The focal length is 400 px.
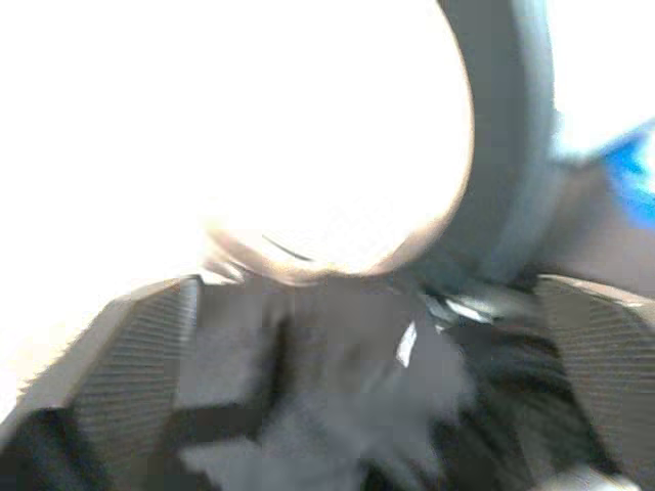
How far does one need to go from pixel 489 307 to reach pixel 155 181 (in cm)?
28.9

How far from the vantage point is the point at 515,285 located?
0.323 m

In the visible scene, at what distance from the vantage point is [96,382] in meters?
0.072

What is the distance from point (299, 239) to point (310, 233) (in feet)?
0.035

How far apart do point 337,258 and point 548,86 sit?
0.194 metres

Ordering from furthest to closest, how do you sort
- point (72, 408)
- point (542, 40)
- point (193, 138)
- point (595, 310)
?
point (193, 138)
point (542, 40)
point (595, 310)
point (72, 408)

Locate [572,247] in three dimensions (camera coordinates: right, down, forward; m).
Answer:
(0.186, -0.001, 0.297)

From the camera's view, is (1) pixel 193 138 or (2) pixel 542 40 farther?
(1) pixel 193 138

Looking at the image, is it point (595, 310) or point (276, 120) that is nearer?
point (595, 310)

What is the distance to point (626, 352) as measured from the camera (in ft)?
0.267

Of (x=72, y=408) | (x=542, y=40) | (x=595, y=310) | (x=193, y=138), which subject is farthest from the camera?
(x=193, y=138)

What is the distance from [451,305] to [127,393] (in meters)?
0.297

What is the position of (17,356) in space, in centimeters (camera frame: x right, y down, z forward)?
(-19.8, 7.0, 25.7)

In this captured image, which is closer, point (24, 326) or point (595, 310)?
point (595, 310)

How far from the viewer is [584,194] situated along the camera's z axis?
11.28 inches

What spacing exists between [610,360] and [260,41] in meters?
0.259

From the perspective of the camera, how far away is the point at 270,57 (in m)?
0.264

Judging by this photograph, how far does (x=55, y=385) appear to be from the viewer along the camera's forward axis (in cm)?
6.6

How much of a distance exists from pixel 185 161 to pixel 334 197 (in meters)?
0.117

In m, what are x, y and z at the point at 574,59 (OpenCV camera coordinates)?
(0.169, -0.127, 0.266)

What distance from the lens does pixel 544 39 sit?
212 millimetres

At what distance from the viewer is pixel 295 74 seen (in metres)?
0.263

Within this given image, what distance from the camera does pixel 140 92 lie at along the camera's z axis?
288 millimetres
